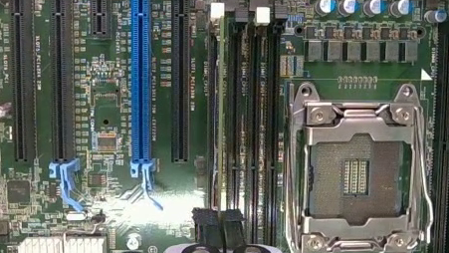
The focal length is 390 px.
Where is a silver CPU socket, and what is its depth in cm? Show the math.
Location: (356, 174)
Edges: (357, 252), (359, 102)
Size in the image = √((359 − 357)² + (252 − 102)²) = 150 px
Actual size ≈ 8.3 cm
Distance from the camera = focal length × actual size / size in the image = 390 × 8.3 / 150 = 21.6 cm
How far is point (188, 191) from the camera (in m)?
0.215
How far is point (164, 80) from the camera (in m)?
0.210
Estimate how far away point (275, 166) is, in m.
0.213
